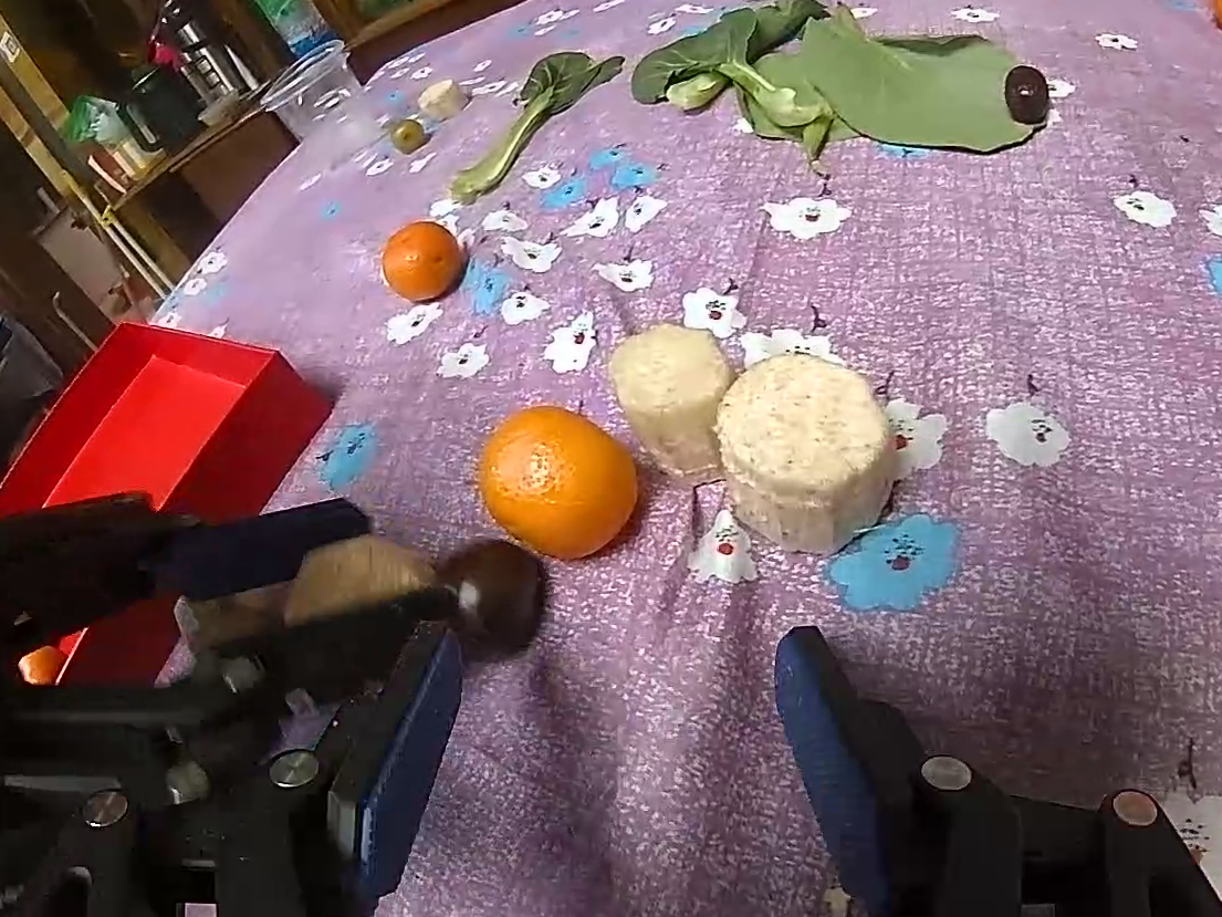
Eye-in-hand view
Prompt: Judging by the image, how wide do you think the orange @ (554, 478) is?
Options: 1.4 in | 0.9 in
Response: 1.4 in

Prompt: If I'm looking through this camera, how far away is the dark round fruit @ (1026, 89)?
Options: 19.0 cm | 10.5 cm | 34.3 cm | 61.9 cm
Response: 19.0 cm

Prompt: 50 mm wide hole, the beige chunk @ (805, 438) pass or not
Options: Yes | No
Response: Yes

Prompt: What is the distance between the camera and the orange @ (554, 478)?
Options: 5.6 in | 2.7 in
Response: 5.6 in

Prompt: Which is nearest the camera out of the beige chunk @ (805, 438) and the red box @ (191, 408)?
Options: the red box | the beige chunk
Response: the beige chunk

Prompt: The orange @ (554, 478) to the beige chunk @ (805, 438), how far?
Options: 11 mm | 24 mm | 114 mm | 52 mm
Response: 52 mm

